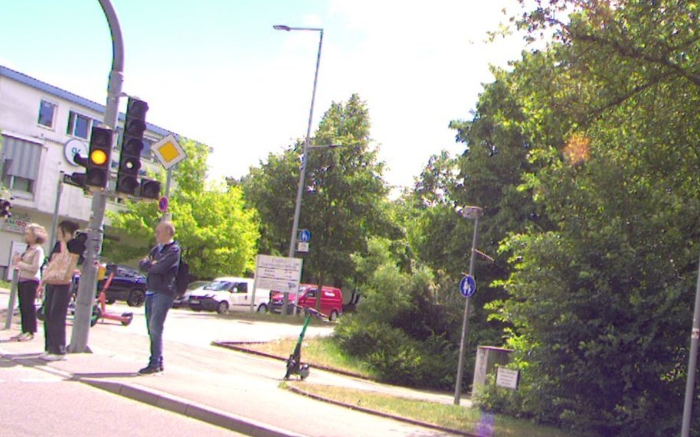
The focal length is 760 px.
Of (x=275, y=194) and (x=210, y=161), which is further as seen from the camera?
(x=210, y=161)

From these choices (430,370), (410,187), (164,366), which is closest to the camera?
(164,366)

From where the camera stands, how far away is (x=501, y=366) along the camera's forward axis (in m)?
15.1

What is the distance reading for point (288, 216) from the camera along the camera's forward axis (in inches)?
1139

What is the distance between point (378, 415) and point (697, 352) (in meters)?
3.94

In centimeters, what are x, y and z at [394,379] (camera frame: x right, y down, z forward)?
(118, 408, 1980)

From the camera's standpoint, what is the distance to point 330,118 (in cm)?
3006

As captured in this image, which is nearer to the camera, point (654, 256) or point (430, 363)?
point (654, 256)

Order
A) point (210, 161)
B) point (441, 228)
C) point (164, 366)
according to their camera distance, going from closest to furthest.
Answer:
1. point (164, 366)
2. point (441, 228)
3. point (210, 161)

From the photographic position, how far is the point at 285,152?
2847 centimetres

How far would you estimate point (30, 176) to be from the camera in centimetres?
4472

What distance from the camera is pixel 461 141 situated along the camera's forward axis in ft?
91.7

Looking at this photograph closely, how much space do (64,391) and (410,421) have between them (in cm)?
373

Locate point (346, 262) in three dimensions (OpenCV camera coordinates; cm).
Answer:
(-7, 151, 2769)

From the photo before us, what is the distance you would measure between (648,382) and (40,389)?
674 centimetres

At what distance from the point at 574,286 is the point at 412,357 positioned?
11596 millimetres

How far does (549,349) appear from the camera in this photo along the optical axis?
9.58m

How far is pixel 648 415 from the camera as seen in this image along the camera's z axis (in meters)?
8.10

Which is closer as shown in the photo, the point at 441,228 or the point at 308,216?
the point at 441,228

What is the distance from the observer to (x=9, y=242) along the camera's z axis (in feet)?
151

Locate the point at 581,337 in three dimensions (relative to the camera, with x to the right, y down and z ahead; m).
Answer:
(2.78, 1.37, 8.74)

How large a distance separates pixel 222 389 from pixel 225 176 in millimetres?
53270

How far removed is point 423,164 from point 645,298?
28718 millimetres
